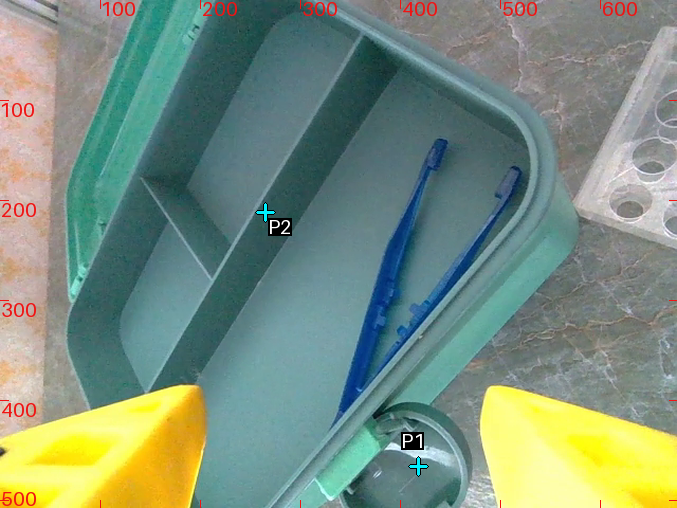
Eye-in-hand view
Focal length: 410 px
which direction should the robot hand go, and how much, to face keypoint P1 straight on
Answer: right: 2.4 centimetres, down: 4.7 centimetres
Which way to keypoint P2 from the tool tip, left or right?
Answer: left
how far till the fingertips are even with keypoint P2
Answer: 7.7 centimetres
